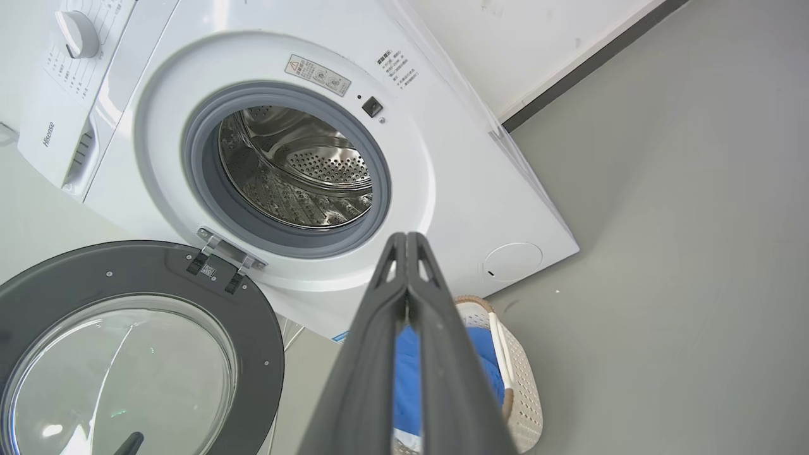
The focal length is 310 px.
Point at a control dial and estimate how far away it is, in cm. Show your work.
Location: (79, 36)
Opposite edges: (62, 38), (94, 28)
Span in pixels = √((94 - 62)² + (38 - 28)²) = 34 px
Real span ≈ 4.2 cm
Distance from the camera = focal length × real span / span in pixels = 310 × 4.2 / 34 = 38.3 cm
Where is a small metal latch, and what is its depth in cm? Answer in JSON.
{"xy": [229, 251], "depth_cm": 62.4}
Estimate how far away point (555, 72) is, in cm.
94.3
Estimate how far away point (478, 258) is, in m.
0.611
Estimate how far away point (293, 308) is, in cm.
72.9
